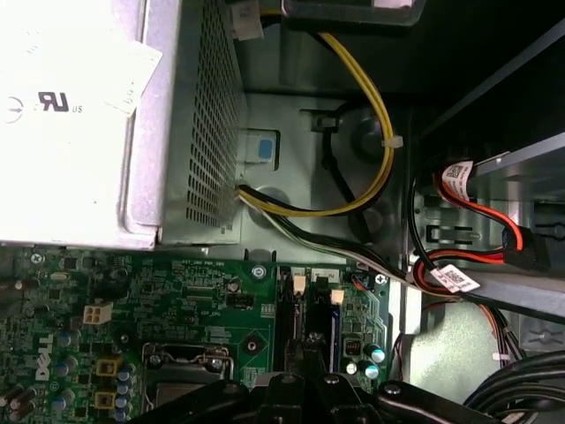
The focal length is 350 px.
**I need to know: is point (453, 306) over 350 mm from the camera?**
No.

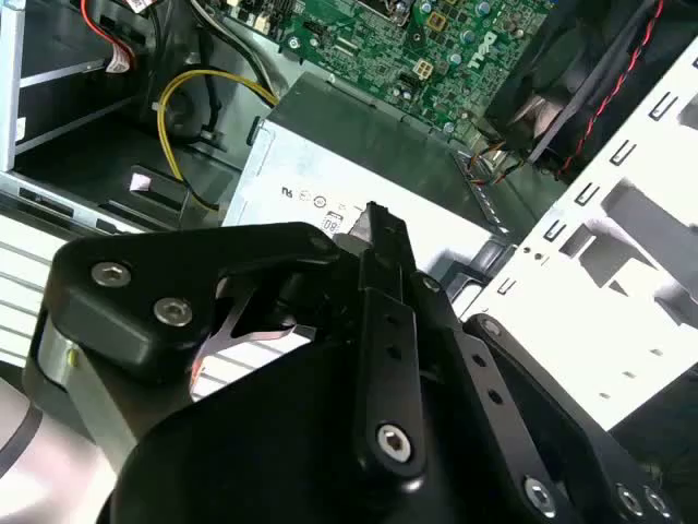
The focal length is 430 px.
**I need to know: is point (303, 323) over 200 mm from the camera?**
No.

